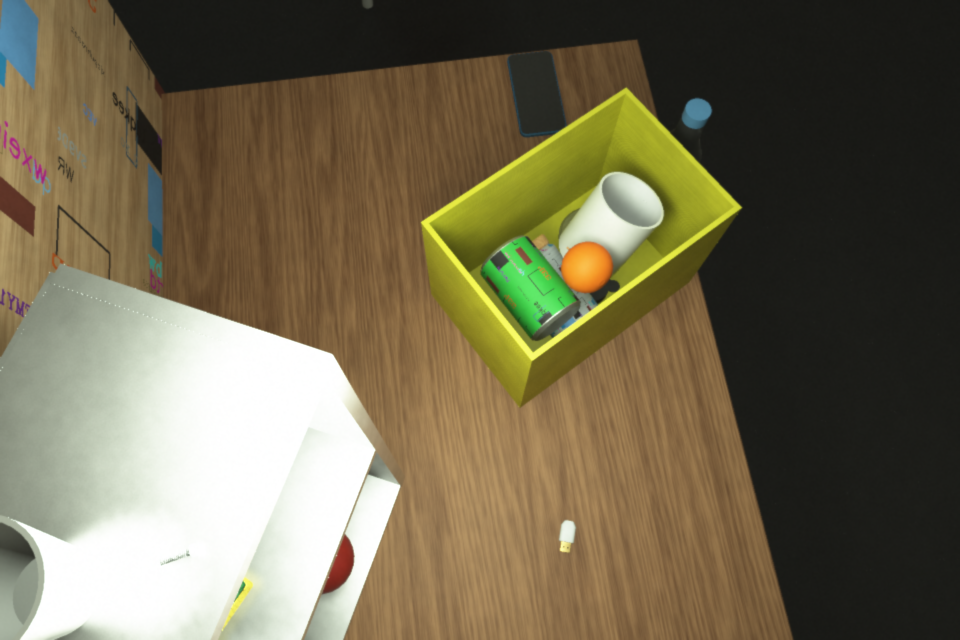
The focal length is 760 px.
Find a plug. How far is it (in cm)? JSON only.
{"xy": [567, 535], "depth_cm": 93.9}
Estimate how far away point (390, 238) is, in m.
1.08
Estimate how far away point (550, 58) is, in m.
1.18
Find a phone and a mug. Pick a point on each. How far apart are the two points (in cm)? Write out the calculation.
Phone: at (536, 94), depth: about 115.7 cm
Mug: at (610, 227), depth: about 89.2 cm
Difference in the image plane: about 24.3 cm
Depth difference = 115.7 - 89.2 = 26.5 cm
Straight-line distance = sqrt(difference in the image plane^2 + depth difference^2) = sqrt(24.3^2 + 26.5^2) = 36.0 cm
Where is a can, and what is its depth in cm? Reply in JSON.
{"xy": [529, 287], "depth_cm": 88.0}
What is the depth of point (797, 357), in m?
1.69
